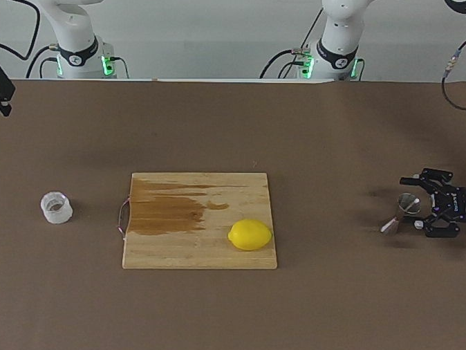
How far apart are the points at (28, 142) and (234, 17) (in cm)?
107.6
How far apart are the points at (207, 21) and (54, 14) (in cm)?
81.3
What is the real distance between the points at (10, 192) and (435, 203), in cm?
95.3
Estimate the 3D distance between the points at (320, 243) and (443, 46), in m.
1.487
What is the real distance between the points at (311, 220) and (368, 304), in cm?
21.1
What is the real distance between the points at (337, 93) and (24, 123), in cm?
87.8
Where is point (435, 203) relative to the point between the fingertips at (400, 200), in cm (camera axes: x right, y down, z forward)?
5.9, 0.4, -3.0
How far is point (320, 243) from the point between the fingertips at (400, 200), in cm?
19.4
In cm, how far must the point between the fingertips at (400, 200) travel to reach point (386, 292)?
19.5
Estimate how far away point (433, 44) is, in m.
1.945
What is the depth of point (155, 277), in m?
0.899
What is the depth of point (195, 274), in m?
0.902
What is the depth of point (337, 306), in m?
0.868
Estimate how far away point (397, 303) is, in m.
0.871
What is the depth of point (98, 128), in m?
1.141
